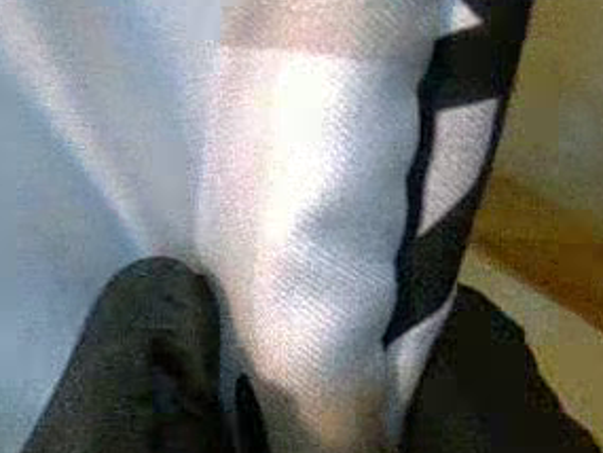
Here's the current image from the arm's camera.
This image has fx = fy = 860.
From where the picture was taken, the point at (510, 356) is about 7.2 centimeters away.
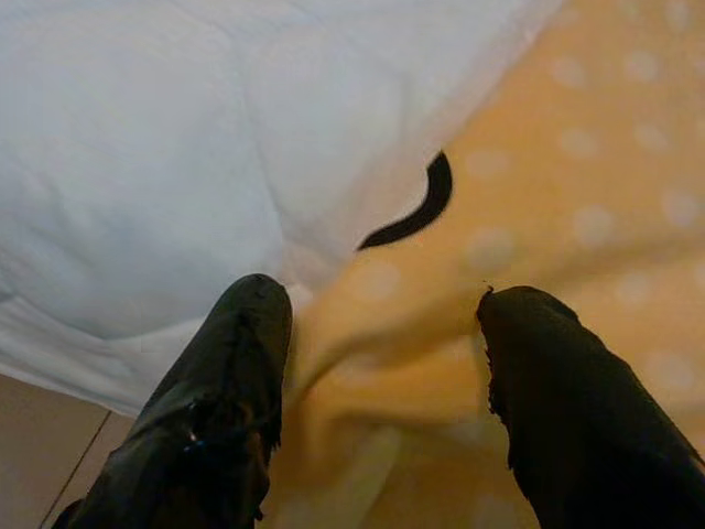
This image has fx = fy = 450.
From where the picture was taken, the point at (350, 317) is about 10.8 centimeters away.
